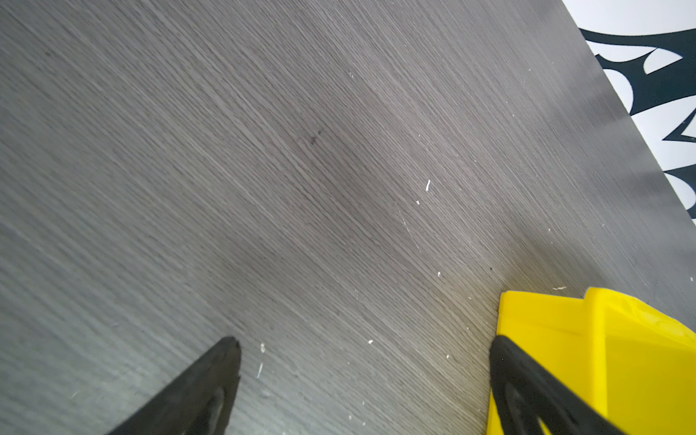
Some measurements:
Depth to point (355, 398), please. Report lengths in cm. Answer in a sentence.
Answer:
Looking through the camera, point (355, 398) is about 16.5cm away.
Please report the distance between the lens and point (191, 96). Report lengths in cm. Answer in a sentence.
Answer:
Point (191, 96) has a depth from the camera of 14.9cm.
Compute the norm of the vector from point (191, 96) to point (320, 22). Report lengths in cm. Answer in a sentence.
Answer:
A string stretched from point (191, 96) to point (320, 22) would measure 10.8cm.
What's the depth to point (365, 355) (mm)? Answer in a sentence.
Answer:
The estimated depth of point (365, 355) from the camera is 171mm.
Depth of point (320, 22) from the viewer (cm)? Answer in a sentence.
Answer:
Relative to the camera, point (320, 22) sits at a depth of 19.1cm.
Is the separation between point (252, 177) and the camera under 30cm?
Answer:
Yep.
